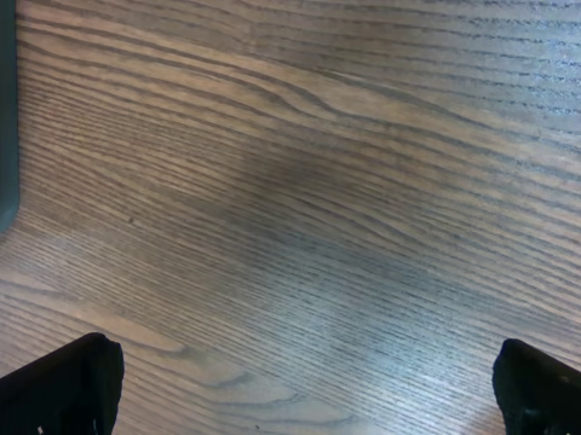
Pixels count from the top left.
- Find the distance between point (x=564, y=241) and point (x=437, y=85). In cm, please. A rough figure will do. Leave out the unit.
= 8
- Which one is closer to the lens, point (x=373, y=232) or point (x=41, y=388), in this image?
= point (x=41, y=388)
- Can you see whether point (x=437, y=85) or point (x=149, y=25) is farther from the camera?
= point (x=149, y=25)
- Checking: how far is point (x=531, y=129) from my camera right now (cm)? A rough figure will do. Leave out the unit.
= 15
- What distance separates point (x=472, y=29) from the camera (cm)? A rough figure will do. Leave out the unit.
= 14
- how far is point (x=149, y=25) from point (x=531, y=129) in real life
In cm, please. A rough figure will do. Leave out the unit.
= 17
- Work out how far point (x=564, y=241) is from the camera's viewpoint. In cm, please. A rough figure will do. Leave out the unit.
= 15
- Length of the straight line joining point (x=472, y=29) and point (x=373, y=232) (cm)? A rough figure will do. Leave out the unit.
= 9
